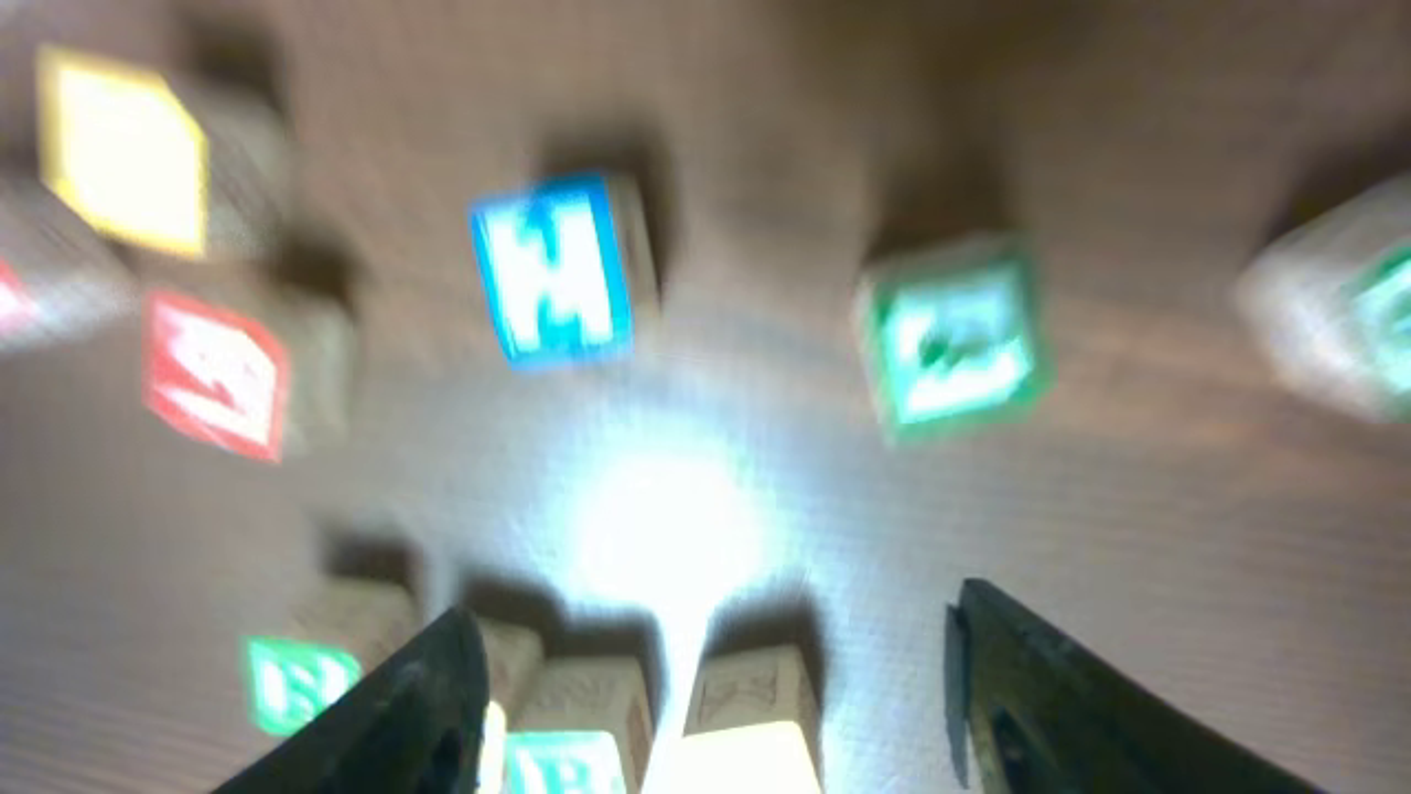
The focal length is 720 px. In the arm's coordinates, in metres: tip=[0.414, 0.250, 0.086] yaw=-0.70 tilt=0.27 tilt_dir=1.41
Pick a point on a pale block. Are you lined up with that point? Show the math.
Pale block: at (589, 691)
Spot straight below the gripper: (750, 457)
Gap right in the picture ~ -0.043 m
Gap up in the picture ~ -0.067 m
Picture right, in the arm's axes = (cos(yaw), sin(yaw)) = (cos(-0.70), sin(-0.70)) = (0.765, -0.644)
Picture up, in the arm's axes = (-sin(yaw), cos(yaw)) = (0.644, 0.765)
Move = gap right * picture right + gap up * picture up = -0.043 * (0.765, -0.644) + (-0.067) * (0.644, 0.765) = (-0.076, -0.024) m
Target = tip + move = (0.414, 0.250) + (-0.076, -0.024) = (0.338, 0.226) m
Distance to move = sqrt((-0.076)**2 + (-0.024)**2) = 0.080 m
Lined up (within 0.02 m)? 0.080 >= 0.02, so no
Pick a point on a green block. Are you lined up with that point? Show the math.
Green block: at (953, 345)
Spot straight below the gripper: (750, 457)
Gap right in the picture ~ 0.041 m
Gap up in the picture ~ 0.035 m
Picture right, in the arm's axes = (cos(yaw), sin(yaw)) = (cos(-0.70), sin(-0.70)) = (0.765, -0.644)
Picture up, in the arm's axes = (-sin(yaw), cos(yaw)) = (0.644, 0.765)
Move = gap right * picture right + gap up * picture up = 0.041 * (0.765, -0.644) + 0.035 * (0.644, 0.765) = (0.054, 0.000) m
Target = tip + move = (0.414, 0.250) + (0.054, 0.000) = (0.468, 0.250) m
Distance to move = sqrt(0.054**2 + 0.000**2) = 0.054 m
Lined up (within 0.02 m)? 0.054 >= 0.02, so no
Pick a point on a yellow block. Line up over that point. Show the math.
Yellow block: at (120, 133)
Spot straight below the gripper: (750, 457)
Gap right in the picture ~ -0.137 m
Gap up in the picture ~ 0.077 m
Picture right, in the arm's axes = (cos(yaw), sin(yaw)) = (cos(-0.70), sin(-0.70)) = (0.765, -0.644)
Picture up, in the arm's axes = (-sin(yaw), cos(yaw)) = (0.644, 0.765)
Move = gap right * picture right + gap up * picture up = -0.137 * (0.765, -0.644) + 0.077 * (0.644, 0.765) = (-0.055, 0.147) m
Target = tip + move = (0.414, 0.250) + (-0.055, 0.147) = (0.359, 0.397) m
Distance to move = sqrt((-0.055)**2 + 0.147**2) = 0.157 m
Lined up before moving (within 0.02 m)? 0.157 >= 0.02, so no
